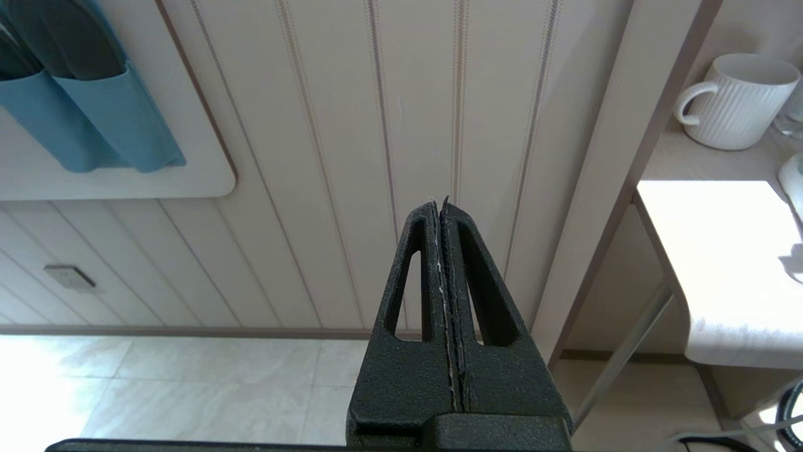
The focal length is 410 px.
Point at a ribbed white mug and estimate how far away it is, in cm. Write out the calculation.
Pixel: (745, 88)
Endpoints: (705, 77), (771, 121)
Apparent span = √((771 - 705)² + (121 - 77)²) = 79 px
Real span ≈ 8.9 cm
Depth = focal length · real span / apparent span = 410 · 8.9 / 79 = 46.2 cm
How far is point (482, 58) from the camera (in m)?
0.56
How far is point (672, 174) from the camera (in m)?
0.48
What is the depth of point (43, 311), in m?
1.10
